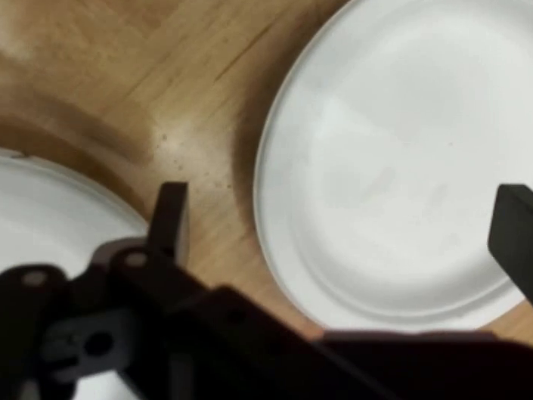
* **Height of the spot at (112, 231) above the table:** 0.019 meters
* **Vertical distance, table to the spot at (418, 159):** 0.000 meters
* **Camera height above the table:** 0.171 meters
